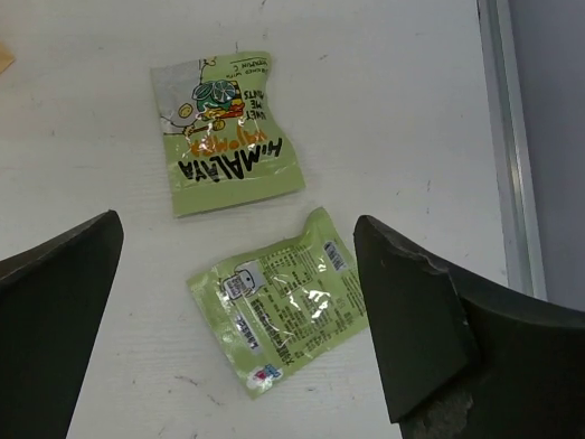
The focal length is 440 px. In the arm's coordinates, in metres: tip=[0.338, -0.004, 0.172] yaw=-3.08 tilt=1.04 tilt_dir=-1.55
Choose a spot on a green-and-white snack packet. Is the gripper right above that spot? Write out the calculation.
Green-and-white snack packet: pixel (281, 304)
Spot straight below the gripper: (232, 235)
Error right in the image ≈ 0.032 m
Error up in the image ≈ -0.045 m
Image right, in the arm's axes = (cos(yaw), sin(yaw)) = (cos(-3.08), sin(-3.08)) = (-0.998, -0.062)
Image up, in the arm's axes = (-sin(yaw), cos(yaw)) = (0.062, -0.998)
Move = error right × image right + error up × image up = 0.032 × (-0.998, -0.062) + (-0.045) × (0.062, -0.998) = (-0.035, 0.043) m
New position = tip + move = (0.338, -0.004) + (-0.035, 0.043) = (0.303, 0.039) m
Distance to move = √((-0.035)² + 0.043²) = 0.055 m
Lined up (within 0.02 m)? 0.055 ≥ 0.02, so no
